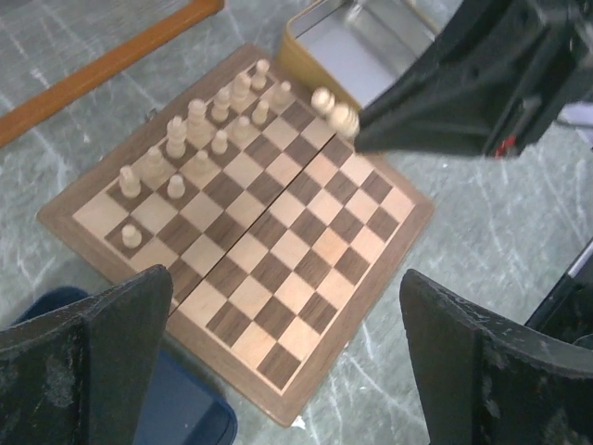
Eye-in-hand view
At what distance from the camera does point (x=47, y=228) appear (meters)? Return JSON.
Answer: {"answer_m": 0.342}
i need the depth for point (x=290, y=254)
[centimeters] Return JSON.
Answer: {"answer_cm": 39.6}
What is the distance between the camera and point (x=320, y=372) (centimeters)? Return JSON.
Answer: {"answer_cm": 37.3}
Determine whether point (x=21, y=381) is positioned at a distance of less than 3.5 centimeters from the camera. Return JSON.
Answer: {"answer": false}
